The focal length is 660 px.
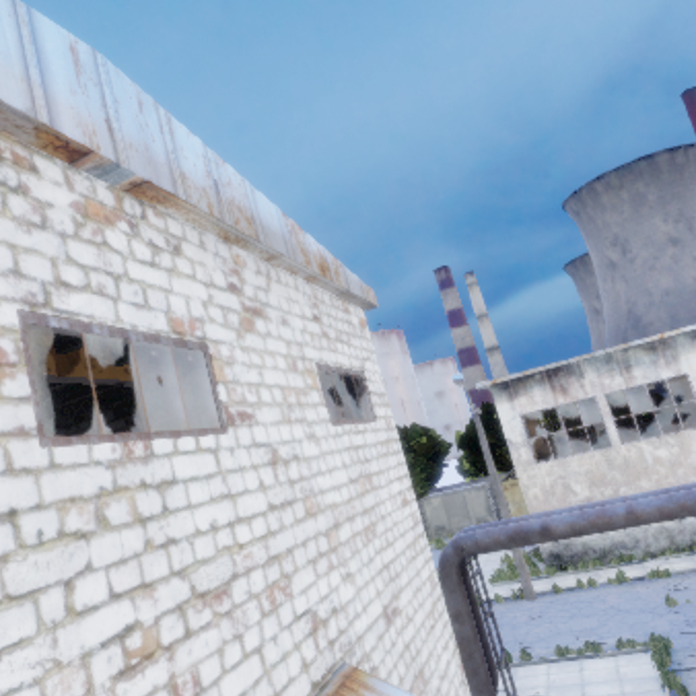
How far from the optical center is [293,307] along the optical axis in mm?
10527

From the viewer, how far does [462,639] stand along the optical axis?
16613 millimetres

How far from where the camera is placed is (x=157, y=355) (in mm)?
14362

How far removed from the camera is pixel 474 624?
16750 mm

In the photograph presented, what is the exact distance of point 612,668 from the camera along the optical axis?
68.4 feet

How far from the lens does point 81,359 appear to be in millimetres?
12191

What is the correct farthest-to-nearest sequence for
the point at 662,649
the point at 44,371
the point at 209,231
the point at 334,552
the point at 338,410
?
the point at 662,649
the point at 338,410
the point at 44,371
the point at 334,552
the point at 209,231

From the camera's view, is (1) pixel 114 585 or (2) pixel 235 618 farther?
(2) pixel 235 618

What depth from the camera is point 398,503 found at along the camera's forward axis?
1292 cm

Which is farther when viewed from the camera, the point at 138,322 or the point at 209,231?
the point at 209,231

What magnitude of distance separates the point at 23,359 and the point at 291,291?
6381 mm

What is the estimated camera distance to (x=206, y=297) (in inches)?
302

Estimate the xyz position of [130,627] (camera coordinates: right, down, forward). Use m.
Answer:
(-1.65, 2.10, 4.78)

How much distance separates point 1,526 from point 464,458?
6477 cm

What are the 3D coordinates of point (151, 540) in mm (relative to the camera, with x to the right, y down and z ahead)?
(-1661, 1608, 5320)

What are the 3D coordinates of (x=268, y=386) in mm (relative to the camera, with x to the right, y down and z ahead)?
(-1092, 506, 8638)

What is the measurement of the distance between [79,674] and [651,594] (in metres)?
28.0

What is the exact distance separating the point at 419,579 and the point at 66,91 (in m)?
10.4

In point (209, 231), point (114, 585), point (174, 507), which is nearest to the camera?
point (114, 585)

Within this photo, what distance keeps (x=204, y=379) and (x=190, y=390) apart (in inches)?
350

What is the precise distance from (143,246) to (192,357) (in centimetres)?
144

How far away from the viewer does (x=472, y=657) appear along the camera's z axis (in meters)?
16.5

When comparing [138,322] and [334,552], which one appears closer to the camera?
[138,322]
